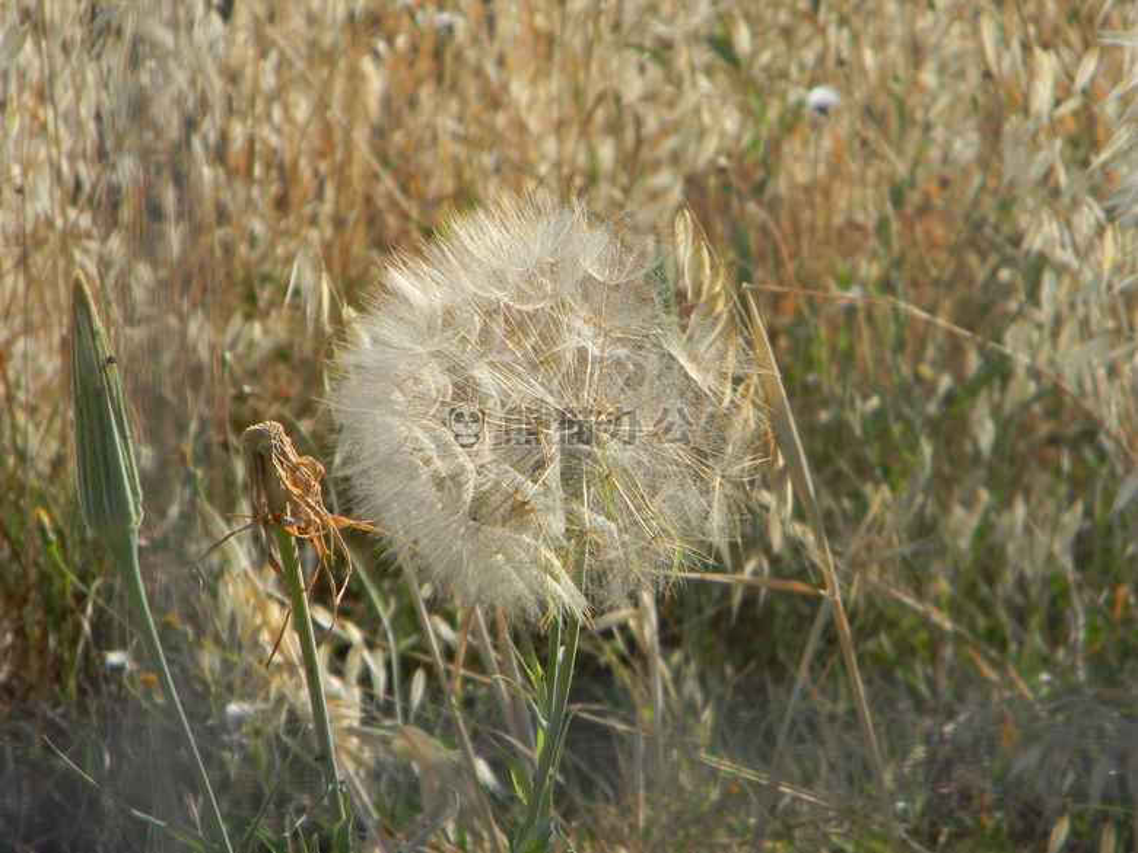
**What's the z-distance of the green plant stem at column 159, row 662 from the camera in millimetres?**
The depth is 246 mm.

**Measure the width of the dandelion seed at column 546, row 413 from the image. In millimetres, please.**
Best guess: 91 mm.

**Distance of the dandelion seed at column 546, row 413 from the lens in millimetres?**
It's 306 mm away.

